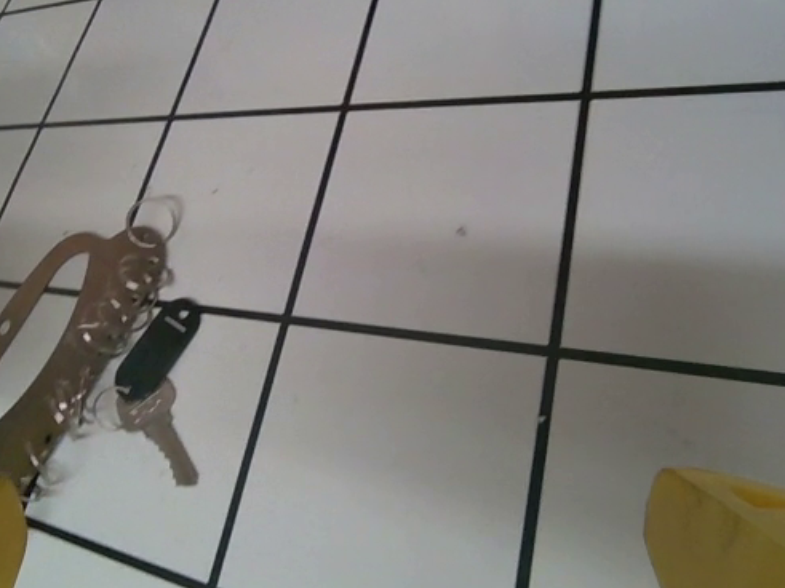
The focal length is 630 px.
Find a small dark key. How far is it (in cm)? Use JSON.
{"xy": [149, 363], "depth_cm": 26.5}
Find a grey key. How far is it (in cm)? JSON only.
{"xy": [149, 416], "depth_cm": 25.6}
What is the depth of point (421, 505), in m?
0.20
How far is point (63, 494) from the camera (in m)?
0.26
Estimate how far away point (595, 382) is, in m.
0.19
